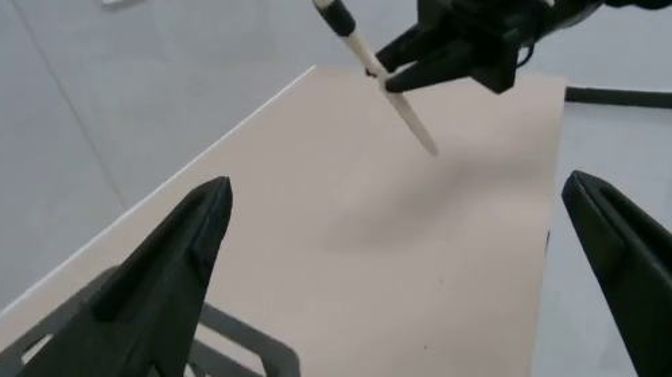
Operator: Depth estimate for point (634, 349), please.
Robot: 9.1 centimeters.
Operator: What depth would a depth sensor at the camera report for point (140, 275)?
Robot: 9.4 centimeters.
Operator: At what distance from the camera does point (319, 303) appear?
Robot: 53.7 centimeters.
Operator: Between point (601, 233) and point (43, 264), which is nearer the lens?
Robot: Point (601, 233).
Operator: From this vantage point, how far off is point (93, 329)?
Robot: 8.0 centimeters.
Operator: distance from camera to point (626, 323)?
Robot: 9.5 centimeters.
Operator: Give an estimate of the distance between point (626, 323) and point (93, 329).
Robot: 11.2 centimeters.
